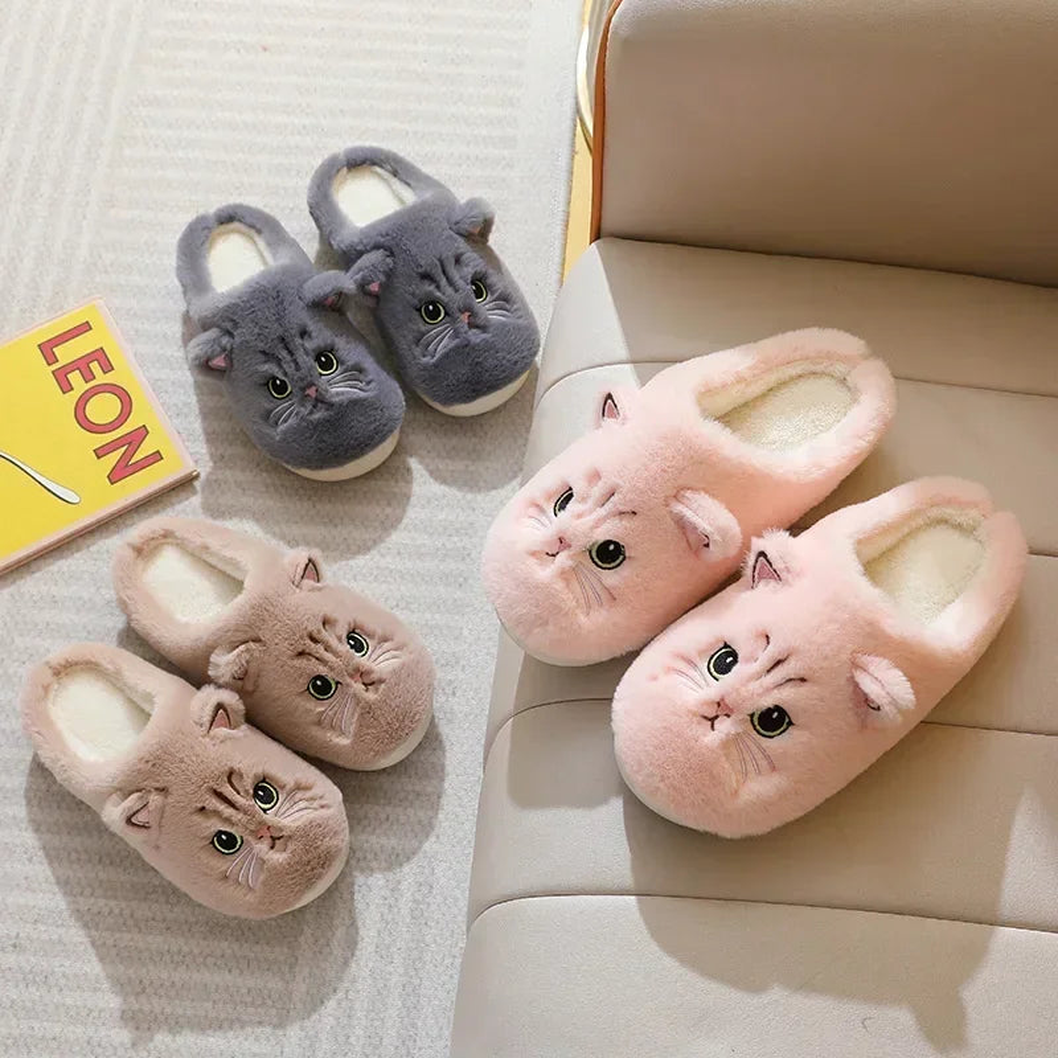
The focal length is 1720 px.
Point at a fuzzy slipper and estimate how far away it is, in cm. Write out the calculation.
Pixel: (681, 488)
Opposite edges: (503, 619), (868, 353)
Size in pixels = sqrt((868 - 503)^2 + (619 - 353)^2) = 452 px
Actual size ≈ 26.8 cm
Distance = focal length * actual size / size in pixels = 1720 * 26.8 / 452 = 102.0 cm
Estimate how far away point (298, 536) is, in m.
1.311
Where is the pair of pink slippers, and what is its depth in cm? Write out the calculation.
Pixel: (790, 603)
Opposite edges: (508, 504), (984, 647)
Size in pixels = sqrt((984 - 508)^2 + (647 - 504)^2) = 497 px
Actual size ≈ 29.2 cm
Distance = focal length * actual size / size in pixels = 1720 * 29.2 / 497 = 101.1 cm
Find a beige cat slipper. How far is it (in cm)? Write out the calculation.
Pixel: (187, 782)
Opposite edges: (33, 671), (329, 882)
Size in pixels = sqrt((329 - 33)^2 + (882 - 671)^2) = 364 px
Actual size ≈ 24.4 cm
Distance = focal length * actual size / size in pixels = 1720 * 24.4 / 364 = 115.3 cm
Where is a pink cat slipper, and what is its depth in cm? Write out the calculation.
Pixel: (816, 656)
Opposite edges: (638, 795), (1007, 513)
Size in pixels = sqrt((1007 - 638)^2 + (795 - 513)^2) = 464 px
Actual size ≈ 26.1 cm
Distance = focal length * actual size / size in pixels = 1720 * 26.1 / 464 = 96.8 cm
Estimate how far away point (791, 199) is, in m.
1.067
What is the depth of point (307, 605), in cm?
117.9
